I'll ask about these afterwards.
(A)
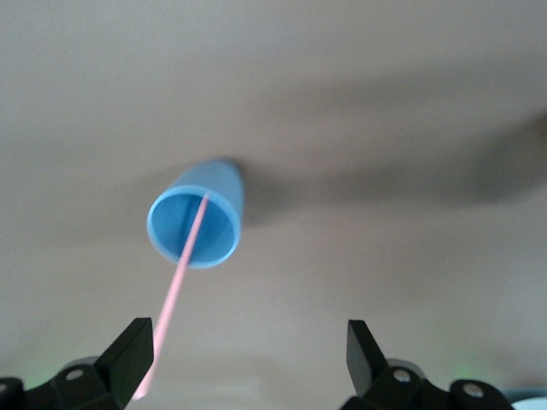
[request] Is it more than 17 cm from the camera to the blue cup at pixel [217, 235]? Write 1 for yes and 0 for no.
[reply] 1
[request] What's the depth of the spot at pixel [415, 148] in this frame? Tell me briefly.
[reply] Depth: 34.7 cm.
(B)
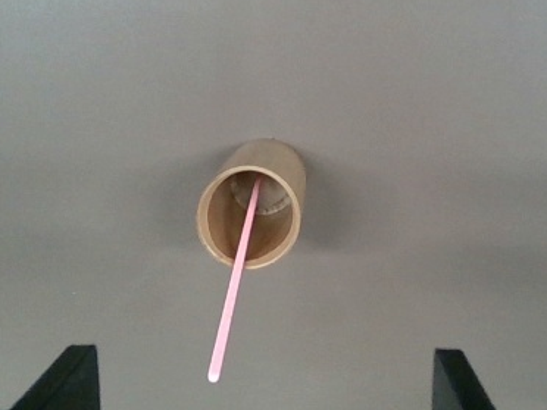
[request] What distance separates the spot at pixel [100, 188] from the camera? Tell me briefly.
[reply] I'd estimate 57.4 cm.
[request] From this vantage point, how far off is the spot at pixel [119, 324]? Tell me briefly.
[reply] Maybe 61.6 cm.
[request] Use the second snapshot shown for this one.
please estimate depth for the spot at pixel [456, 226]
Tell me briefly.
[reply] I'd estimate 55.1 cm.
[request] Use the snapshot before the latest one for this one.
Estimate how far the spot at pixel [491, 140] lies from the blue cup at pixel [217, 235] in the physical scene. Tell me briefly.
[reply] Best guess: 29.7 cm.
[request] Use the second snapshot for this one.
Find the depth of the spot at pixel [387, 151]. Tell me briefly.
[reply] It's 53.6 cm away.
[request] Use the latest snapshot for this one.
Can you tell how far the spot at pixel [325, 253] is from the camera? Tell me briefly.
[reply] 57.2 cm or so.
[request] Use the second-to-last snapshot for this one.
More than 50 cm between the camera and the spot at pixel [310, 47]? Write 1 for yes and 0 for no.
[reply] 0
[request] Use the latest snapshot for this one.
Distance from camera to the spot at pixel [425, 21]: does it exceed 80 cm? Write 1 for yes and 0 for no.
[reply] 0
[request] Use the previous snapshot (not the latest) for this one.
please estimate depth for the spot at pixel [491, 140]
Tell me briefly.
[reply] Roughly 33.9 cm.
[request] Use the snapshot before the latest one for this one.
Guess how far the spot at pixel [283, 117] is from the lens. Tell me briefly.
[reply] The camera is 33.6 cm from the spot at pixel [283, 117].
